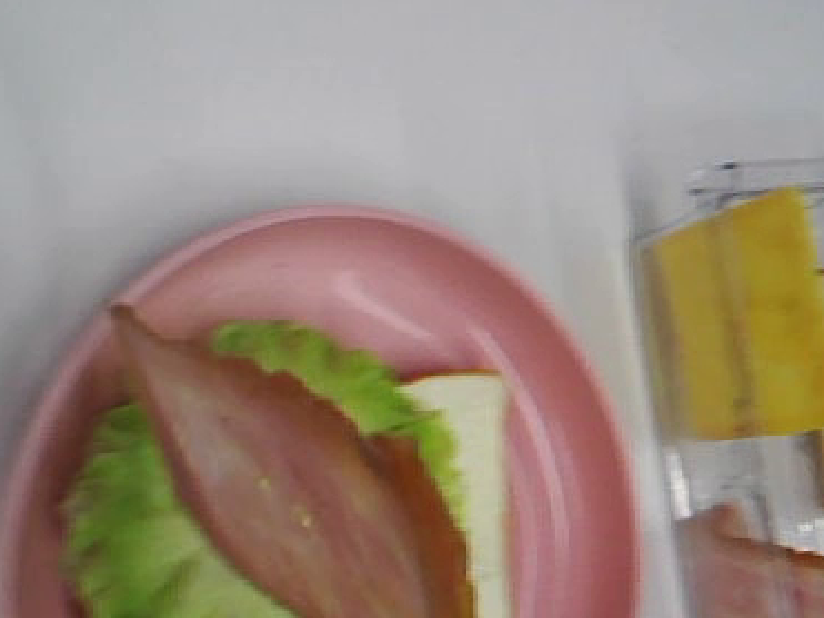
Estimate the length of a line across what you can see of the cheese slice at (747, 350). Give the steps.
Real size ≈ 7.8 cm
Edges: (719, 213), (764, 433)
Size in the image = √((764 − 719)² + (433 − 213)²) = 225 px
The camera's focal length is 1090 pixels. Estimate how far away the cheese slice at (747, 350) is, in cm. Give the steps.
Distance from the camera = focal length × real size ÷ size in the image = 1090 × 7.8 ÷ 225 = 37.8 cm
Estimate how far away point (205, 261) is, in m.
0.29
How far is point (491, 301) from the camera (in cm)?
35.2
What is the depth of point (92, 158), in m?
0.31
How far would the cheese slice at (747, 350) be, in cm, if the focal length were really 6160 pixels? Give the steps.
Distance from the camera = focal length × real size ÷ size in the image = 6160 × 7.8 ÷ 225 = 213.5 cm
